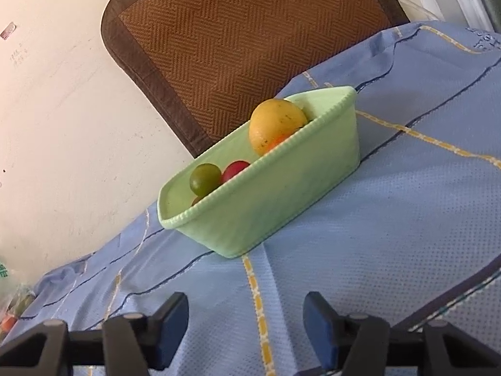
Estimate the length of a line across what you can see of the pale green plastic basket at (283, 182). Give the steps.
Actual size ≈ 14.5 cm
Opposite edges: (182, 233), (354, 109)
Size in the image = √((354 − 182)² + (233 − 109)²) = 212 px
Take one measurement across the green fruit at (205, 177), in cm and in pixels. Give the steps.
Actual size ≈ 2.7 cm
Opposite edges: (191, 188), (218, 168)
Size in the image = √((218 − 191)² + (188 − 168)²) = 34 px
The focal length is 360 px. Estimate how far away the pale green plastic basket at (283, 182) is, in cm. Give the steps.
Depth = focal length × actual size / size in the image = 360 × 14.5 / 212 = 24.6 cm
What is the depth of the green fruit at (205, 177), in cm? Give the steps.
Depth = focal length × actual size / size in the image = 360 × 2.7 / 34 = 28.6 cm
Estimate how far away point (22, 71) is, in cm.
44.6
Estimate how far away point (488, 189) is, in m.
0.15
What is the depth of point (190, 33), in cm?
43.4
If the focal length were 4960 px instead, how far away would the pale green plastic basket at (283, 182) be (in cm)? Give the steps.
Depth = focal length × actual size / size in the image = 4960 × 14.5 / 212 = 339.2 cm
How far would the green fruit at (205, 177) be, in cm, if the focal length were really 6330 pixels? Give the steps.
Depth = focal length × actual size / size in the image = 6330 × 2.7 / 34 = 502.7 cm
